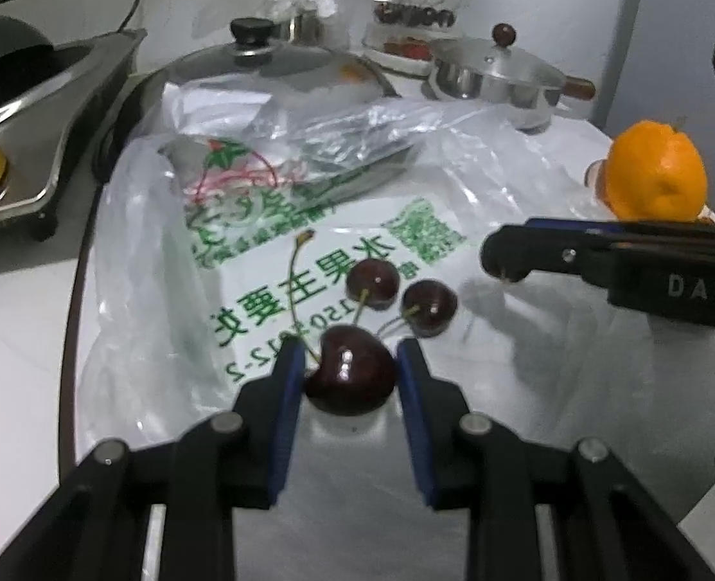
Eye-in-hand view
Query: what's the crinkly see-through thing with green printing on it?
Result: a plastic bag
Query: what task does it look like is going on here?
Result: the gripper is picking up or placing fruit on a plastic bag on a kitchen counter.
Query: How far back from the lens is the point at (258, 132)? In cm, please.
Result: 21.1 cm
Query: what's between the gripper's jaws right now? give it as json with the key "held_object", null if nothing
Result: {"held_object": "cherry"}
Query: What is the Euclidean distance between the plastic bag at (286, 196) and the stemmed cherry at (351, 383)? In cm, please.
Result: 16.3 cm
